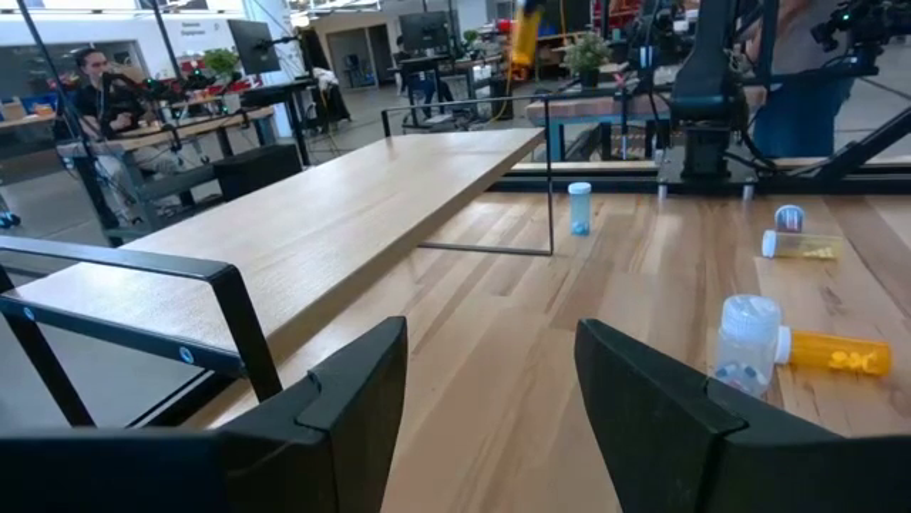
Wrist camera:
Prompt: Does aligning the hand with the yellow bottle at 814,349 involve moving right?
A. No B. Yes
Response: B

Prompt: Along the tool's pointing axis, how far past the tip is the yellow bottle at 814,349?
A. 6.3 centimeters B. 10.6 centimeters C. 18.0 centimeters D. 3.7 centimeters
Response: C

Prompt: How far up or down in the gripper frame must the TCP shift to be aligned with the yellow bottle at 814,349?
A. 11.1 centimeters up B. 11.1 centimeters down
Response: B

